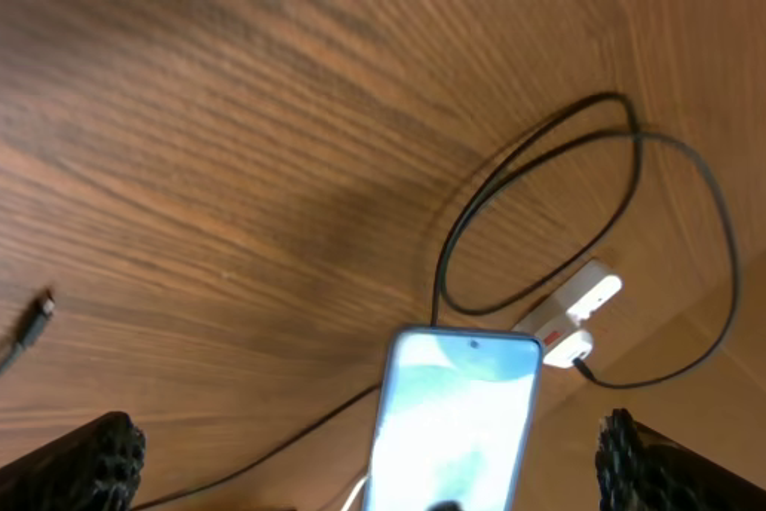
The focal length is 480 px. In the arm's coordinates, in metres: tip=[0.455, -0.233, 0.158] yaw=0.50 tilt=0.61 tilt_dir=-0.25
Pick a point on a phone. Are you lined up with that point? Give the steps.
Phone: pixel (459, 385)
Spot straight below the gripper: (189, 72)
Error right in the image ≈ 0.062 m
Error up in the image ≈ -0.100 m
Image right, in the arm's axes = (cos(yaw), sin(yaw)) = (cos(0.50), sin(0.50)) = (0.878, 0.479)
Image up, in the arm's axes = (-sin(yaw), cos(yaw)) = (-0.479, 0.878)
Move = error right × image right + error up × image up = 0.062 × (0.878, 0.479) + (-0.100) × (-0.479, 0.878) = (0.102, -0.058) m
Target = tip + move = (0.455, -0.233) + (0.102, -0.058) = (0.557, -0.291) m
Distance to move = √(0.102² + (-0.058)²) = 0.117 m
Lined up (within 0.02 m)? 0.117 ≥ 0.02, so no
